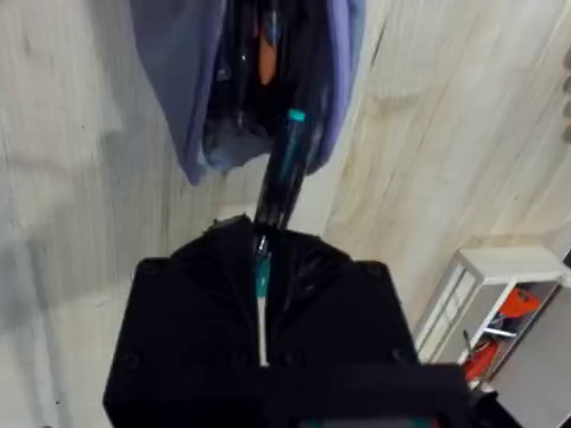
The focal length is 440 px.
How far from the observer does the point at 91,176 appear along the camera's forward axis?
282mm

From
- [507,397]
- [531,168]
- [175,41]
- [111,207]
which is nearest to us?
[175,41]

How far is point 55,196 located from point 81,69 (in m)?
0.089

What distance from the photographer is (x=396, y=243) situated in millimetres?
412

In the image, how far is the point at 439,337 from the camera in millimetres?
509

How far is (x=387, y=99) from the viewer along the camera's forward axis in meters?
0.318

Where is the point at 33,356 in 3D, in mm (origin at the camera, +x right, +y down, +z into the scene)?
(-212, 120, 356)

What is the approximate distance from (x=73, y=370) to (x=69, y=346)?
1.29 inches

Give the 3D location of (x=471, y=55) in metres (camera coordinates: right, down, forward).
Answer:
(0.133, -0.114, 0.318)

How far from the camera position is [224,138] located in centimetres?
25.4

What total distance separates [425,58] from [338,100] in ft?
0.467

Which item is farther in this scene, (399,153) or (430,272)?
(430,272)

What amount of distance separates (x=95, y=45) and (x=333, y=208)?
21.3 centimetres

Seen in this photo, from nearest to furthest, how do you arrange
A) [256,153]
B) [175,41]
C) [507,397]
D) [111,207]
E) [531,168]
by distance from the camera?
[175,41], [256,153], [111,207], [531,168], [507,397]

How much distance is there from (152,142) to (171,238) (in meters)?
0.083

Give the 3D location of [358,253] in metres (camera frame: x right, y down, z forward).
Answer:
(0.067, 0.037, 0.405)

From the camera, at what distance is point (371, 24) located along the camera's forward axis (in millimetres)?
282

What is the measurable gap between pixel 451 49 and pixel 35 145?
0.934 ft

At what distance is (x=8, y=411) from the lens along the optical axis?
15.18 inches

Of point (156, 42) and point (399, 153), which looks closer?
point (156, 42)

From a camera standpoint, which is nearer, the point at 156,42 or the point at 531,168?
the point at 156,42

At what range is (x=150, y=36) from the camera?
7.83 inches

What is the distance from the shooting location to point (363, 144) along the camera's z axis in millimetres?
335
